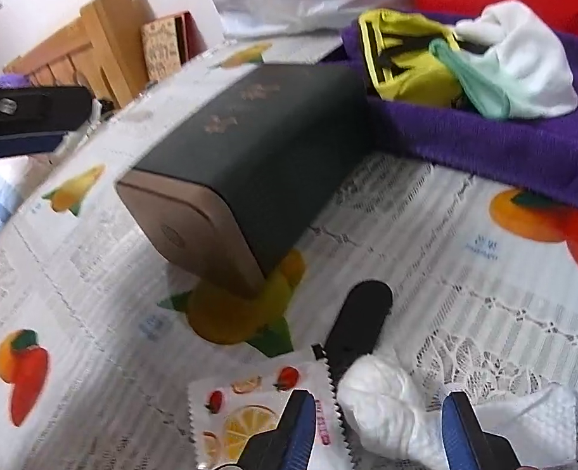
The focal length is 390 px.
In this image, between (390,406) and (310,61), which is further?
(310,61)

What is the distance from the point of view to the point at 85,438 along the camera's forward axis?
16.1cm

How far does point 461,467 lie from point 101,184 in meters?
0.340

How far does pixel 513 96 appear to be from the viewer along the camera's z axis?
21.7cm

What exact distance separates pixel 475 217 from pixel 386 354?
0.290 feet

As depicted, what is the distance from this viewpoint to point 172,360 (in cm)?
17.6

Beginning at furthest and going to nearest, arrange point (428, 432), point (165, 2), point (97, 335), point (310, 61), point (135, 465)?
point (165, 2), point (310, 61), point (97, 335), point (135, 465), point (428, 432)

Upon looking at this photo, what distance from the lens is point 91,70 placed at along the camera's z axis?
0.991 m

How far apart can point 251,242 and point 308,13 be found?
1.139 ft

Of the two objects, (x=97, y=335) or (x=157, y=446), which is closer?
(x=157, y=446)

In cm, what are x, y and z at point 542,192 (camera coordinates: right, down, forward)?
(13.3, -2.8, 17.6)

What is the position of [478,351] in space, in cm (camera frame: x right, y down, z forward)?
(7.5, 4.6, 13.7)

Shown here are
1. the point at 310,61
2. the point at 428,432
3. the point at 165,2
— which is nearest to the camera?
the point at 428,432

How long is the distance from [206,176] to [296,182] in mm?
46

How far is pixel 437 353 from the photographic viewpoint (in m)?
0.141

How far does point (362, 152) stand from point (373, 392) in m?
0.148

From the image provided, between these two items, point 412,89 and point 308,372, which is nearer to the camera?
point 308,372

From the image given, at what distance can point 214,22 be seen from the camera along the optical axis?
0.734 metres

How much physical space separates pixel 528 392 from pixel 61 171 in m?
0.458

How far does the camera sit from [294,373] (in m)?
0.147

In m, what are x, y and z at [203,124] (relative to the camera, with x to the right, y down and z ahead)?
(-0.045, -0.056, 0.191)

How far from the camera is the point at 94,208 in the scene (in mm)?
297

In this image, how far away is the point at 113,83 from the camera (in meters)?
0.902
